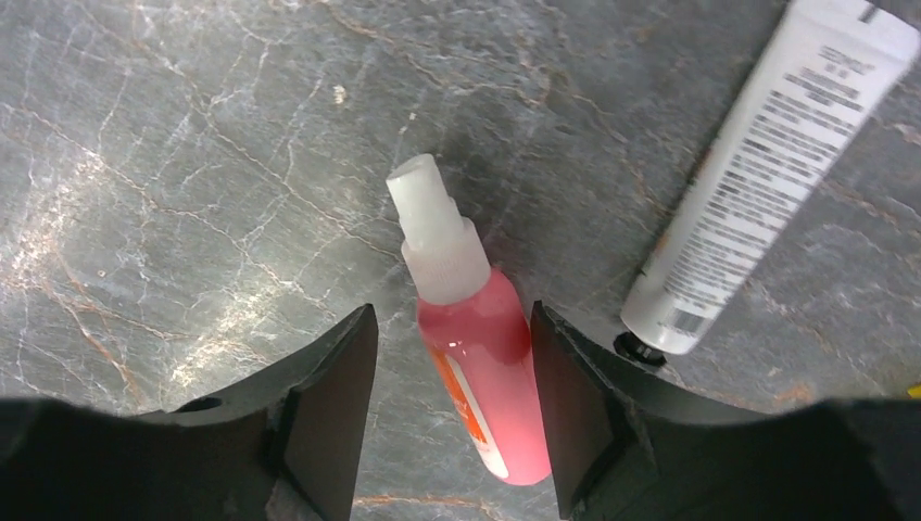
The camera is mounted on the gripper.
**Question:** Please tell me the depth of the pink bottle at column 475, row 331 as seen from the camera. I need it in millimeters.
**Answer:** approx. 132 millimeters

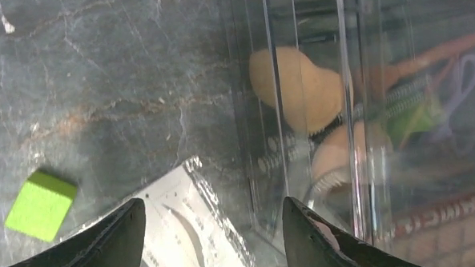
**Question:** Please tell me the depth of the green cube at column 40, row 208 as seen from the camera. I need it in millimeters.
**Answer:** approx. 169 millimeters

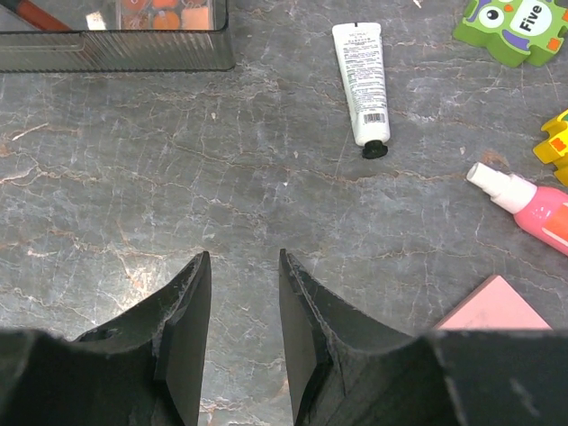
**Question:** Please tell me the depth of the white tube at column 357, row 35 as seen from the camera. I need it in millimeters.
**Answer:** approx. 303 millimeters

